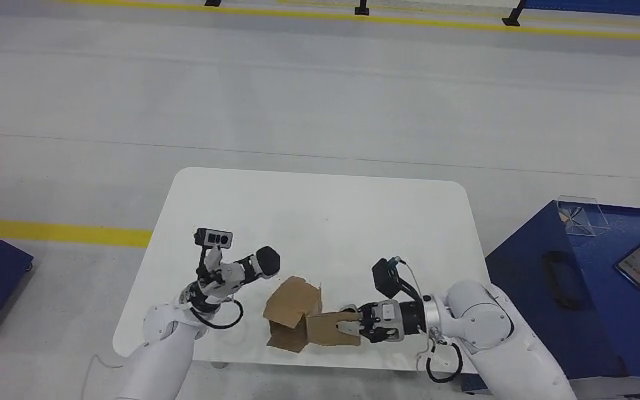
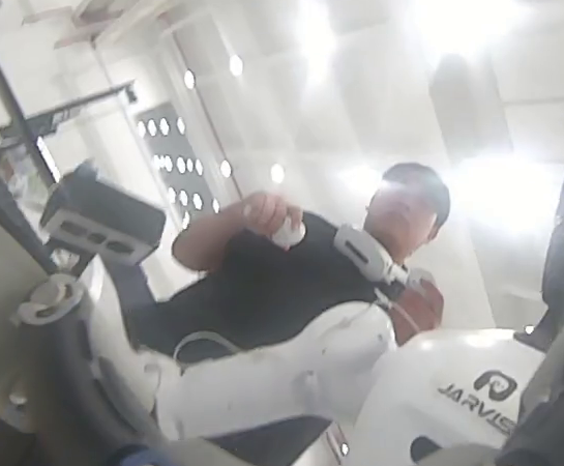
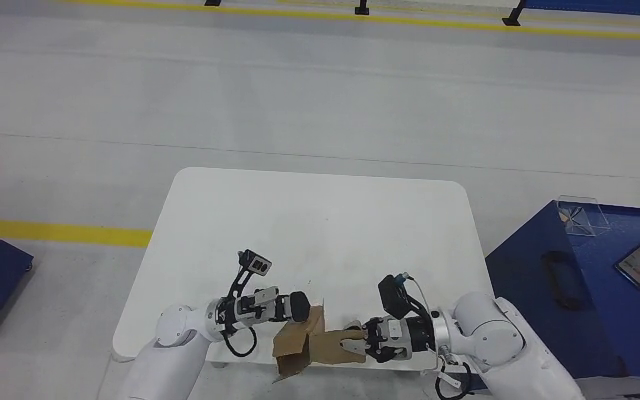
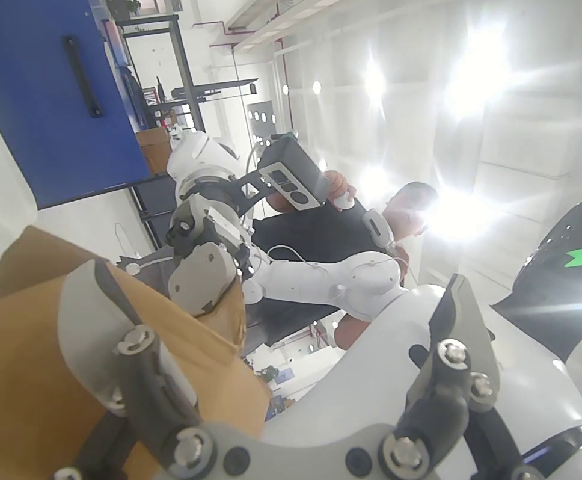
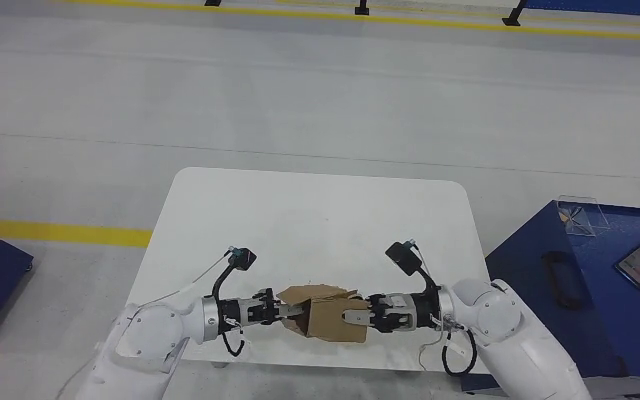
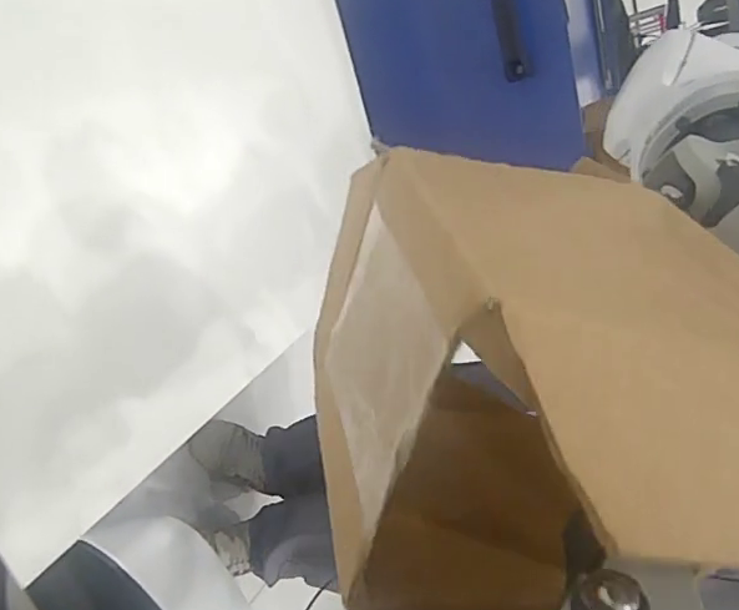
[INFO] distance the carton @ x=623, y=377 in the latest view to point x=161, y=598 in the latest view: 0.74 meters
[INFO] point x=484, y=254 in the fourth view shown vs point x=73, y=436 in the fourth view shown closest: point x=73, y=436 in the fourth view shown
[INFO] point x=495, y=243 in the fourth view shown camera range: 4.83 meters
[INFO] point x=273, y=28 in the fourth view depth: 7.03 meters
